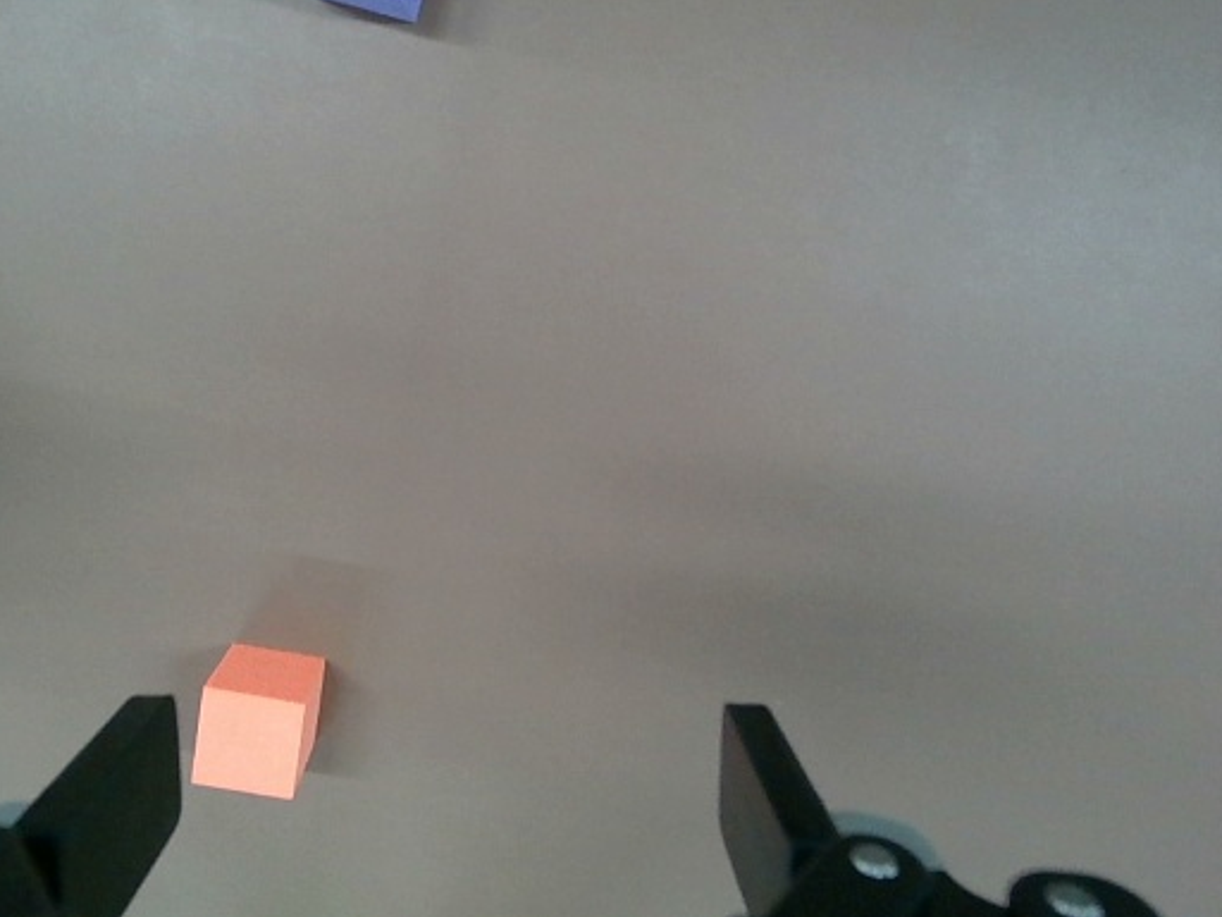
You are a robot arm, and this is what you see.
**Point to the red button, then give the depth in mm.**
I can't find the red button in this picture.

